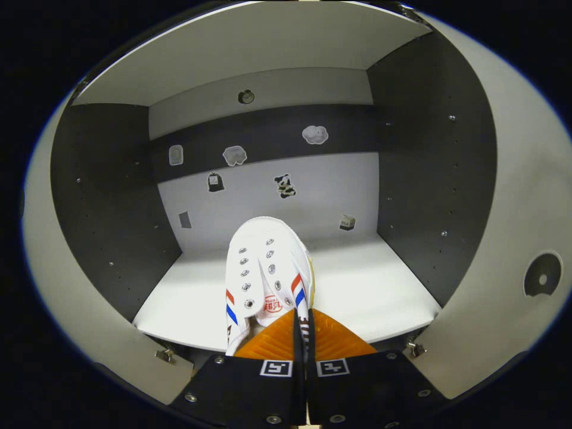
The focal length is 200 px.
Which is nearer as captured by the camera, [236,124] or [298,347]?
[298,347]

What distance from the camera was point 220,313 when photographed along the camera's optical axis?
0.270 meters

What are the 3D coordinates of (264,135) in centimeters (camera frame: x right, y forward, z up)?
(-5.0, 38.2, 19.7)

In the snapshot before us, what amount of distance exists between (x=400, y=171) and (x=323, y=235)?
0.269m

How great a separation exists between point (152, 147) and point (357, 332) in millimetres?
611

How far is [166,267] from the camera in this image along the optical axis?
0.396 m

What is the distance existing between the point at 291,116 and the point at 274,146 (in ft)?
0.289

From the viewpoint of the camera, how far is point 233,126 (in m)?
0.370

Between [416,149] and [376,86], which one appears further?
[376,86]

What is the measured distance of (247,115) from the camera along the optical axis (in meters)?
0.360

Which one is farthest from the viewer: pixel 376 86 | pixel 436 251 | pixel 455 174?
pixel 376 86

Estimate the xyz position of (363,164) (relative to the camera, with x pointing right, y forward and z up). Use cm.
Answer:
(18.2, 41.0, 13.6)

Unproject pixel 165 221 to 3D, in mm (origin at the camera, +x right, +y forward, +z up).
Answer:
(-324, 432, -20)

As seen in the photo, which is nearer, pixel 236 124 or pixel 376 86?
pixel 376 86

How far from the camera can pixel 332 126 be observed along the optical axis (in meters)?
0.375

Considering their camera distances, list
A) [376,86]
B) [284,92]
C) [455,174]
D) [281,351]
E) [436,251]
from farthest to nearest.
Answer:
[284,92] → [376,86] → [436,251] → [455,174] → [281,351]

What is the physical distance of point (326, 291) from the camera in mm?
297

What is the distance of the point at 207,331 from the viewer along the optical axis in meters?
0.230

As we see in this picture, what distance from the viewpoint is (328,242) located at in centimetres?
45.6

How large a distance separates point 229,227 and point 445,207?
0.458 meters

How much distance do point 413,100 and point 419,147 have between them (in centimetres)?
8.5

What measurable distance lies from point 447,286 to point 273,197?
1.315ft

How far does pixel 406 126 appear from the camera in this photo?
226mm
